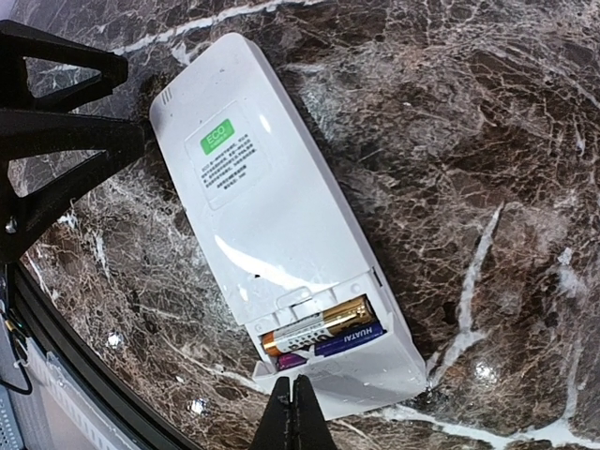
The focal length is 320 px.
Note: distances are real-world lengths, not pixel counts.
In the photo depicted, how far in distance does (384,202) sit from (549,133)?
65 millimetres

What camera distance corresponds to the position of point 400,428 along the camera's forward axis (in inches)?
4.26

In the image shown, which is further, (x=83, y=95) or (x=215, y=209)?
(x=83, y=95)

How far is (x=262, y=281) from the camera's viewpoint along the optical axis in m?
0.11

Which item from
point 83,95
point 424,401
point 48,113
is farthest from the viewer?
point 83,95

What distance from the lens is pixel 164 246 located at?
0.486 ft

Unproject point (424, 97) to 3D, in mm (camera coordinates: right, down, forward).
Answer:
(45, -44, 97)

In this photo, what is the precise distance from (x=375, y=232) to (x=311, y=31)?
82 millimetres

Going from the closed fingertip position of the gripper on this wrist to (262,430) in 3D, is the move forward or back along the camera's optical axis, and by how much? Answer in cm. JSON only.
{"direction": "back", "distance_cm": 3.0}

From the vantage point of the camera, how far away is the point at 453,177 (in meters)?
0.10

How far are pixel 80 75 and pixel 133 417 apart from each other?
0.802 feet

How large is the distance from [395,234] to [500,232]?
0.04 m

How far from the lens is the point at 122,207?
0.526ft

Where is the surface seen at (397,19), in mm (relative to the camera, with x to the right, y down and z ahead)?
(39, -76, 97)

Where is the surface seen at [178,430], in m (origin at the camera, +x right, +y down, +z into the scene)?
(-0.069, 0.125, 0.161)

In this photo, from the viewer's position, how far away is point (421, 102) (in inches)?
3.86

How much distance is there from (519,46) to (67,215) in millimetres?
266

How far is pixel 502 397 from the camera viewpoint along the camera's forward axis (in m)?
0.09

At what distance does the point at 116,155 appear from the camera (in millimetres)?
108

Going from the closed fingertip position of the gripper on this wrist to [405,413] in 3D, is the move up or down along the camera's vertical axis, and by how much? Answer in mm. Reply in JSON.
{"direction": "down", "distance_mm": 23}

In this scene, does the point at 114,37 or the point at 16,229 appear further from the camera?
the point at 114,37

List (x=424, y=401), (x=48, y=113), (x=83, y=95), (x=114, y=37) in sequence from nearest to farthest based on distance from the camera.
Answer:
(x=48, y=113) < (x=424, y=401) < (x=83, y=95) < (x=114, y=37)

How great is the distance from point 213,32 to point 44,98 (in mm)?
99

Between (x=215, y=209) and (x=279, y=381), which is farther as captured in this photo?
(x=215, y=209)

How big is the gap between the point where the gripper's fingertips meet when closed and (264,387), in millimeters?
22

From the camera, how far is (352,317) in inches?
3.89

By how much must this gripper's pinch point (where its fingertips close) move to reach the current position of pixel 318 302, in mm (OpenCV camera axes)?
(8, -27, 9)
